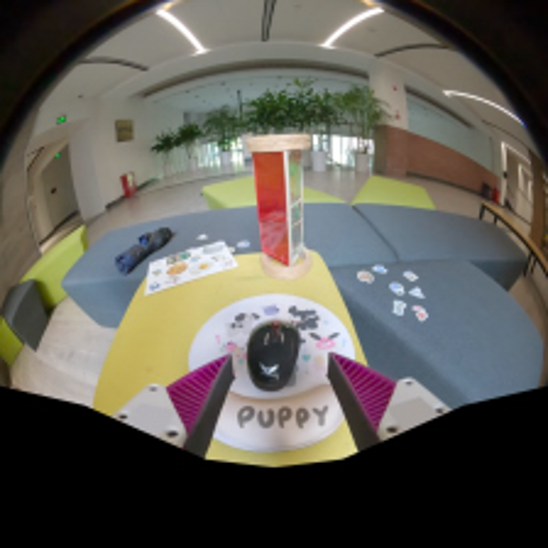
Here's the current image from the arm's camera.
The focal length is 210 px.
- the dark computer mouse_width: 5.5 centimeters
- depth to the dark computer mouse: 23.1 centimeters
